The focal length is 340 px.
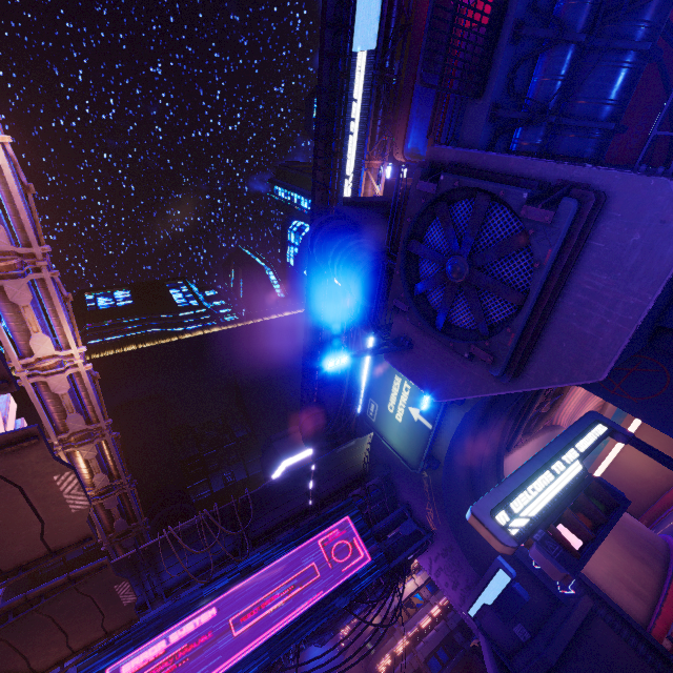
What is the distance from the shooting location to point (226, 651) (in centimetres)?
1516

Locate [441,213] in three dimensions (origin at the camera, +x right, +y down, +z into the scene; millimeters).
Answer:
(2704, -3166, 8695)

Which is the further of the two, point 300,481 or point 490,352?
point 300,481

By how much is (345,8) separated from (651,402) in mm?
44643

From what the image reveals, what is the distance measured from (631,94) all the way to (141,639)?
25.7m

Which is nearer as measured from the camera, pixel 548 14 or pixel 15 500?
pixel 15 500

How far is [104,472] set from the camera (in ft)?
70.2

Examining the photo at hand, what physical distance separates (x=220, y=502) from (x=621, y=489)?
247 ft

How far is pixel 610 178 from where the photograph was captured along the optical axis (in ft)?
20.6

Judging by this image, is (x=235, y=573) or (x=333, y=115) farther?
(x=333, y=115)

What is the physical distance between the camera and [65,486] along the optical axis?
7.25m

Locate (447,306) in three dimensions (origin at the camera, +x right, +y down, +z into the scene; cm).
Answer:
(298, -81, 904)

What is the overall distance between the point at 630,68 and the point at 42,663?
21843mm

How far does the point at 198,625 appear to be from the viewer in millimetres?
15477

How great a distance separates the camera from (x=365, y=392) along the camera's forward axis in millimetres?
22422

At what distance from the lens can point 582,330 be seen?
7266mm

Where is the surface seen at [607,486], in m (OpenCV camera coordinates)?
(5.54, 3.06, 6.88)

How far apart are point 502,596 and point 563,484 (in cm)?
1193

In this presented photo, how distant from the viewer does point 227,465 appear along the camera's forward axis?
76375mm

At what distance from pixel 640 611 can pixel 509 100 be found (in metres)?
26.5

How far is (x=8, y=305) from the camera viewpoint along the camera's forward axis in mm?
14406

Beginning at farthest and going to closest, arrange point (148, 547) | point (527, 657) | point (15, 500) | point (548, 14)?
point (527, 657) → point (148, 547) → point (548, 14) → point (15, 500)

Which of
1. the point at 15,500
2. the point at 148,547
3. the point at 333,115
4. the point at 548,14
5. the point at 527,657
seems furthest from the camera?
the point at 333,115
